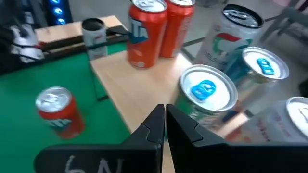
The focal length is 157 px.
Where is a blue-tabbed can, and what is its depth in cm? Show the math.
Position in the image: (208, 98)
Edge pixels: (180, 77), (228, 110)
Size in the image = √((228 − 180)² + (110 − 77)²) = 58 px
Actual size ≈ 5.3 cm
Distance = focal length × actual size ÷ size in the image = 157 × 5.3 ÷ 58 = 14.3 cm
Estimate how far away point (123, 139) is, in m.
0.37
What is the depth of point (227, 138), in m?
0.23
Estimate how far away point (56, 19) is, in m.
1.65
